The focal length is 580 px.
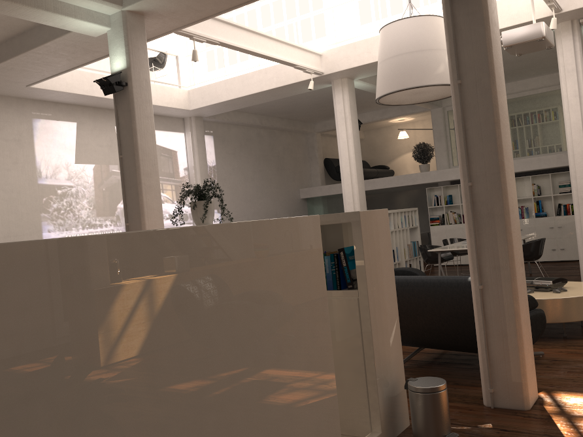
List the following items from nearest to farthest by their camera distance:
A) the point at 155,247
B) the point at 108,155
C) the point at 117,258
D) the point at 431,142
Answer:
the point at 117,258 → the point at 155,247 → the point at 108,155 → the point at 431,142

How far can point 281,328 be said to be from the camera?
12.1ft

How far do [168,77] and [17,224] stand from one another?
211 inches

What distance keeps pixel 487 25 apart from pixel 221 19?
5.72 meters

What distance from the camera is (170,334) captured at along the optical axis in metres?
2.90

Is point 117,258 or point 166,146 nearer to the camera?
point 117,258

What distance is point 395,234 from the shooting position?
14582mm

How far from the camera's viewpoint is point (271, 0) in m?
14.7

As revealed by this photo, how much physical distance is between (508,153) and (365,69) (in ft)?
25.1

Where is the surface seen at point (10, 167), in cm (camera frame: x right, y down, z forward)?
(-572, -104, 1172)

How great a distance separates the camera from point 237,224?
3.40 m

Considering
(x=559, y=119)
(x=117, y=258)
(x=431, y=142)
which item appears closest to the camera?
(x=117, y=258)

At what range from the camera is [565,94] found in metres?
10.7

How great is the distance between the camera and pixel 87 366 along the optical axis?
8.16 feet

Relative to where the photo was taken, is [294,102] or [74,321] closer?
[74,321]

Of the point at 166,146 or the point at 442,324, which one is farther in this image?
the point at 166,146

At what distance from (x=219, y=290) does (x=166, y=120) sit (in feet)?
42.5

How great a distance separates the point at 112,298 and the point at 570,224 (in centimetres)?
1594

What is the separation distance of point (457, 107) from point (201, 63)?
38.8 feet

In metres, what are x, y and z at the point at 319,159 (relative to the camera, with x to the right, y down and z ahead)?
(1.01, -2.17, 21.15)

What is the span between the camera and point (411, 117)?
22024mm

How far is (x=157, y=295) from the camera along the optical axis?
2.85 meters

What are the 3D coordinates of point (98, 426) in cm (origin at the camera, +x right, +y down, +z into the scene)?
(-84, 90, 251)
